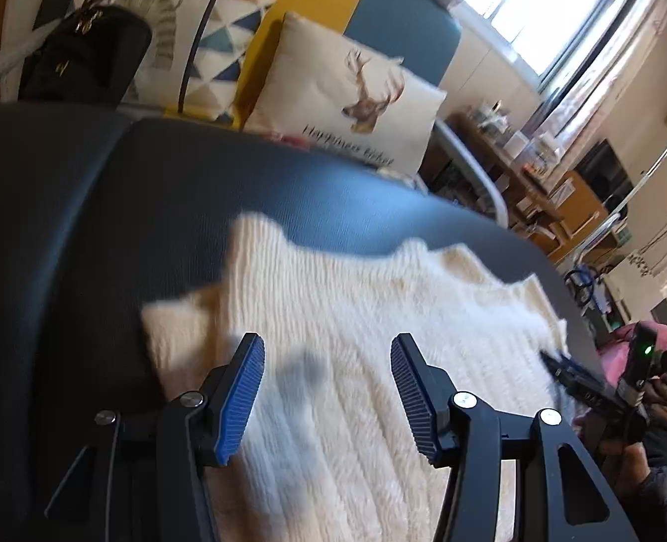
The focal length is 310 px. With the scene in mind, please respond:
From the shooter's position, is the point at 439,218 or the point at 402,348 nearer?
the point at 402,348

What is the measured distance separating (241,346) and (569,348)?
54.3cm

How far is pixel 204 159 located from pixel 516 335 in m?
0.340

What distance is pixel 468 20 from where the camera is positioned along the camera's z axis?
85.1cm

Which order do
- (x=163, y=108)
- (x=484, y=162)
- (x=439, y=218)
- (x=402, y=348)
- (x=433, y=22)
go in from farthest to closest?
(x=484, y=162) > (x=433, y=22) > (x=163, y=108) > (x=439, y=218) > (x=402, y=348)

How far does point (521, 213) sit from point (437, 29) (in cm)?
90.6

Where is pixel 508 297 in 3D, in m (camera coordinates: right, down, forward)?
(0.202, 0.031, 0.313)

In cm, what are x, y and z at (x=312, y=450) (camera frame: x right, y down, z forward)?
(-0.9, 7.8, 11.8)

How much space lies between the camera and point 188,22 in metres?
0.423

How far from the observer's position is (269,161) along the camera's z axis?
11.48 inches

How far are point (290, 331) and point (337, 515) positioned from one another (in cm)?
9.3

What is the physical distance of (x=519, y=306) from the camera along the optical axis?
30.9 centimetres

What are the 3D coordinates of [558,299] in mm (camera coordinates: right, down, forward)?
(458, 60, 503)

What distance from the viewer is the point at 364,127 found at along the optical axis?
27.90 inches

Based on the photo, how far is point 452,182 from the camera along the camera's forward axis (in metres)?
1.324

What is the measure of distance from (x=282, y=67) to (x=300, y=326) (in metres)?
0.666

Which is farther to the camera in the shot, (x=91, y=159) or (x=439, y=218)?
(x=439, y=218)

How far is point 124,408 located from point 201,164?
0.685 feet

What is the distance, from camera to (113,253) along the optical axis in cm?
15.9

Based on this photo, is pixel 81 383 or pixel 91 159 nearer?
pixel 81 383

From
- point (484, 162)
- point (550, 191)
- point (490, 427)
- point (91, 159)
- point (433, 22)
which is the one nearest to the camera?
point (490, 427)

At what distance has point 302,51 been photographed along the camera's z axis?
0.572m

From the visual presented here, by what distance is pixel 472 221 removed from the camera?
463 millimetres
